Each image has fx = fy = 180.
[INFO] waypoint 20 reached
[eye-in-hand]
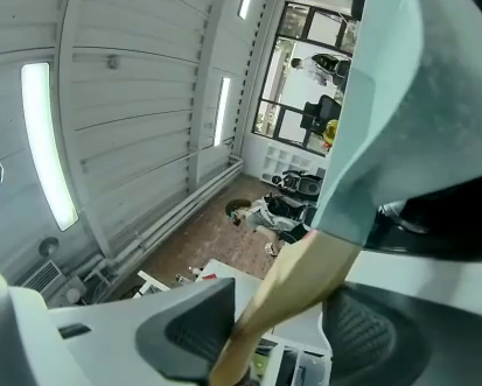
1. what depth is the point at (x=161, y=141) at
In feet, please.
8.0
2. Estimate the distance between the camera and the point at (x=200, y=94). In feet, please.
8.3
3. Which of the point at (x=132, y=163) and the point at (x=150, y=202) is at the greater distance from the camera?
point at (x=150, y=202)
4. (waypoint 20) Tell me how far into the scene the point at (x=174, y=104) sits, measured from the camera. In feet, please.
7.7
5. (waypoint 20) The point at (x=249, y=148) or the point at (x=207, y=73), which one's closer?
point at (x=207, y=73)
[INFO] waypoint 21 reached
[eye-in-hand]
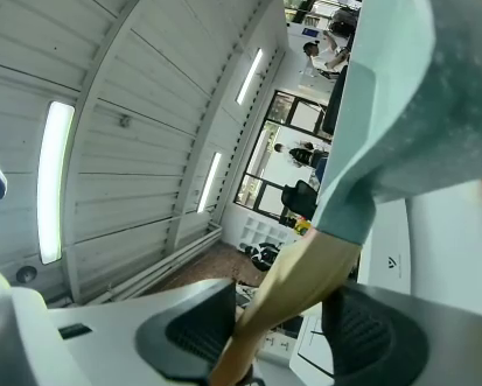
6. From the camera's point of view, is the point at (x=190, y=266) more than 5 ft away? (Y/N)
Y
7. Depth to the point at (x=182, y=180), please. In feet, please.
10.2
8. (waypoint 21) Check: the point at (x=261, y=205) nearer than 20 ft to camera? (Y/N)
Y
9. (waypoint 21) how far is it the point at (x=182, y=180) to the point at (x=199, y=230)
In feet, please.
5.4
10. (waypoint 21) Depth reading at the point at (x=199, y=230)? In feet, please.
14.1
